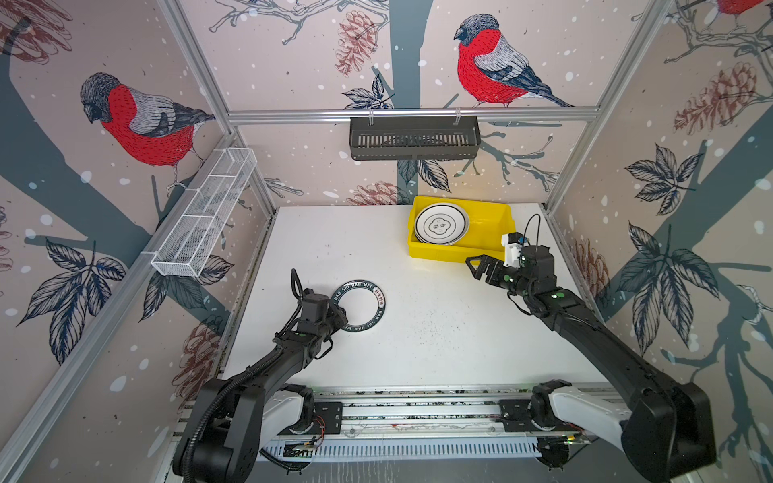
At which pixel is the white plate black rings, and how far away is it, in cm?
(438, 224), 110.6 cm
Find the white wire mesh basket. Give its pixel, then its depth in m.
(190, 242), 0.733 m
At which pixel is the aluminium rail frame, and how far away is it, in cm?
(423, 412), 76.2 cm
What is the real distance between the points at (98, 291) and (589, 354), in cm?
95.9
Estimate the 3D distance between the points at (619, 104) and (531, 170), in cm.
33.5
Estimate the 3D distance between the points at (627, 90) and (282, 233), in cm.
127.0
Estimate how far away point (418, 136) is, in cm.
110.0
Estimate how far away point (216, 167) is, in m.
0.869
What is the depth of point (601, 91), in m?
0.925
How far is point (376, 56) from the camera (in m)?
0.867
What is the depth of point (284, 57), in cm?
83.8
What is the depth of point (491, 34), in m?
0.827
